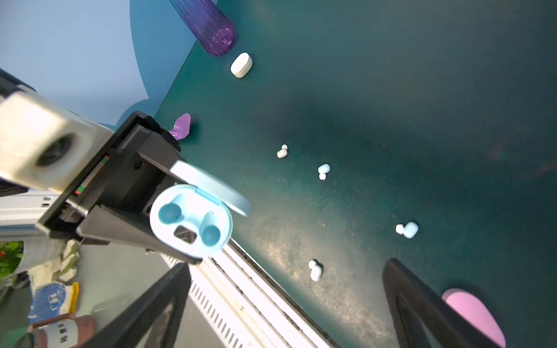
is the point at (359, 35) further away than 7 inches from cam Yes.
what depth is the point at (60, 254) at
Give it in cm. The depth is 63.9 centimetres.
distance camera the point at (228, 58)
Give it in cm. Roughly 55.7 centimetres.
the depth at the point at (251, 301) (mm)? Approximately 356 millimetres.
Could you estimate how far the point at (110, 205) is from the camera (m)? Around 0.141 metres.
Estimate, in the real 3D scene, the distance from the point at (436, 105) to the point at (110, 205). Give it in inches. roughly 16.8 inches
